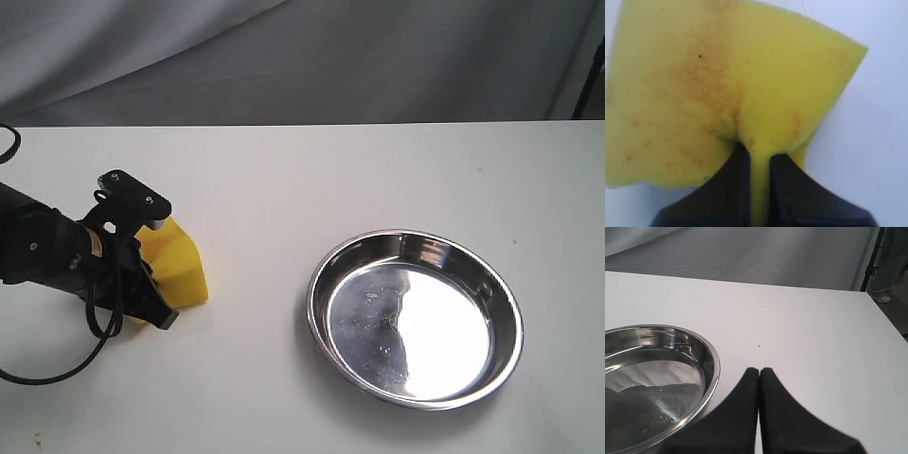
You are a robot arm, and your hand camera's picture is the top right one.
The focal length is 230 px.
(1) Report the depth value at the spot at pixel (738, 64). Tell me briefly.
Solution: Close to 4.3 inches.
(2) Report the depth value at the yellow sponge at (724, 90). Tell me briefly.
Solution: Close to 4.4 inches.
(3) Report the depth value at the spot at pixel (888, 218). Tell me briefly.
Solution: Close to 5.7 inches.
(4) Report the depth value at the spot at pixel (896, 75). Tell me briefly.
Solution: Close to 5.9 inches.
